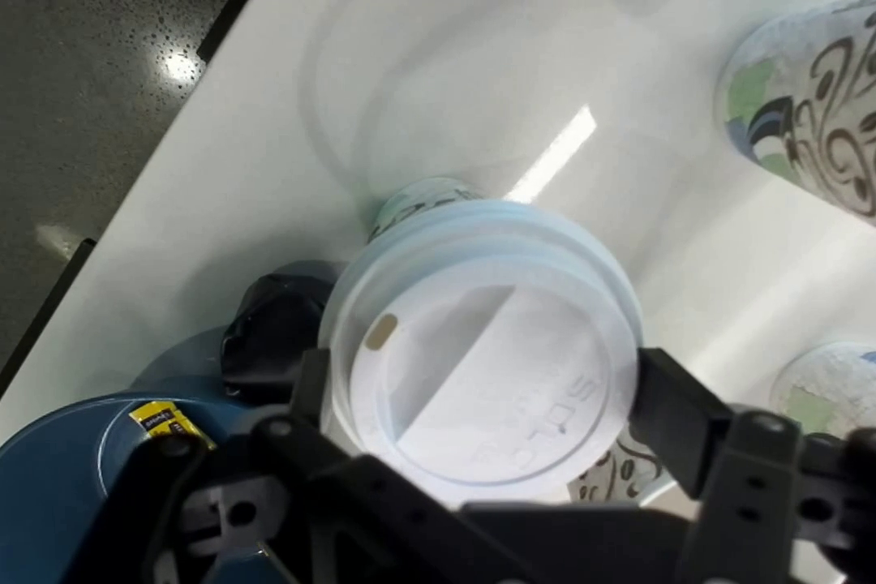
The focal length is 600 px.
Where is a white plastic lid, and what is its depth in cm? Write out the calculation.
Position in the image: (494, 380)
Edges: (349, 386), (636, 370)
Size in the image = sqrt((636 - 349)**2 + (386 - 370)**2) = 287 px
True size ~ 7.4 cm
Depth = focal length * true size / size in the image = 600 * 7.4 / 287 = 15.5 cm
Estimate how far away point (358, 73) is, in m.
0.241
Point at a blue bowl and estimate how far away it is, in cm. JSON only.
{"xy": [50, 471], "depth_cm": 27.2}
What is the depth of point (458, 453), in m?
0.161
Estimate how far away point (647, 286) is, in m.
0.281
